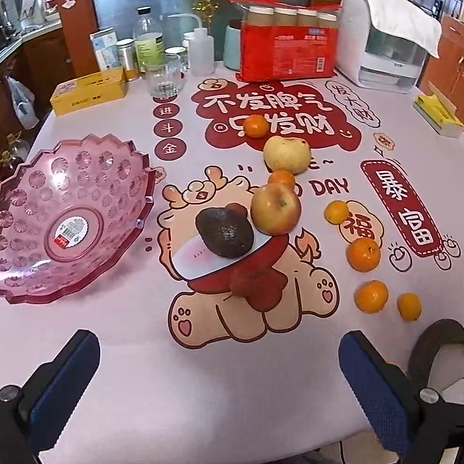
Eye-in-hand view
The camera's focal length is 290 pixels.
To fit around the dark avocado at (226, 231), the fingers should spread 58 mm.
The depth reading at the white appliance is 522 mm.
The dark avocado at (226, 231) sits 318 mm from the camera.
